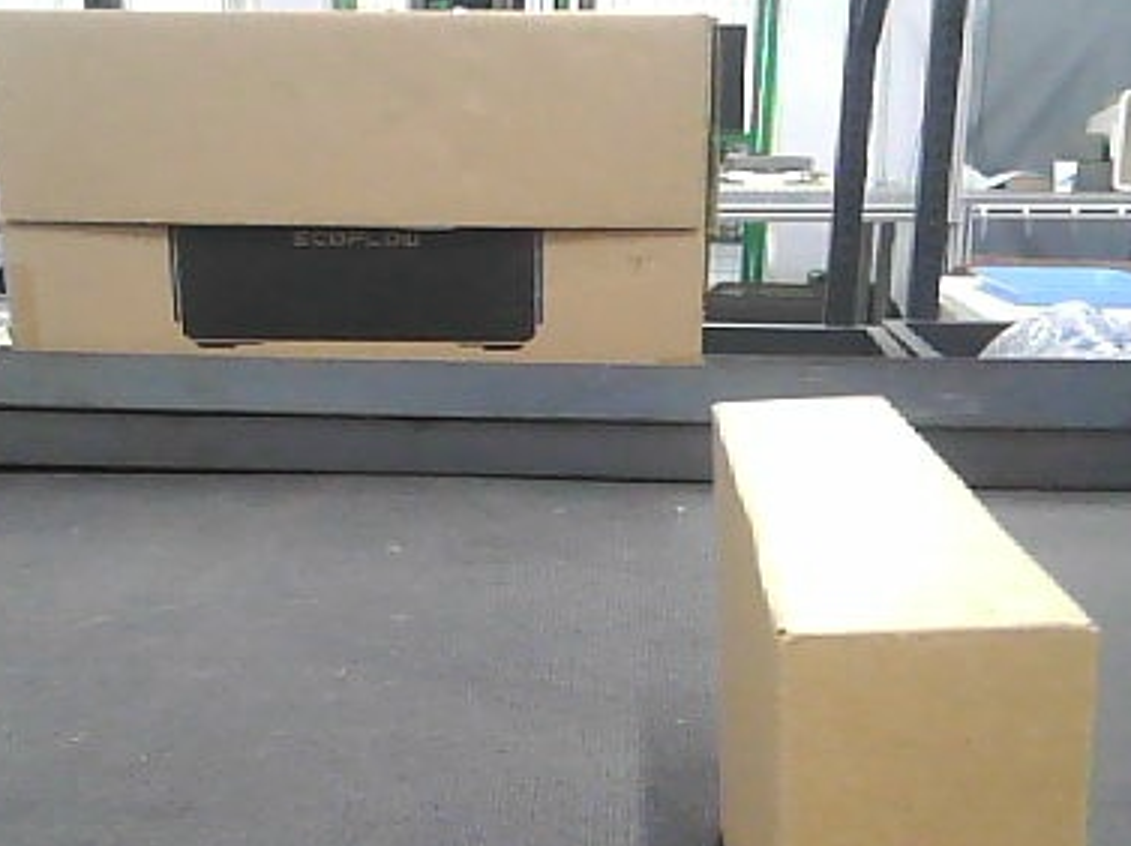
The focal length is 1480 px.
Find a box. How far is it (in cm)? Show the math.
Position in the image: (283, 184)
Edge pixels: (339, 355), (345, 13)
Size in the image = sqrt((345 - 339)^2 + (355 - 13)^2) = 342 px
True size: about 21.2 cm
Distance = focal length * true size / size in the image = 1480 * 21.2 / 342 = 91.7 cm
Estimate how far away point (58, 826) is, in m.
0.510
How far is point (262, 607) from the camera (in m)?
0.726
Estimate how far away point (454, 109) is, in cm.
92.7
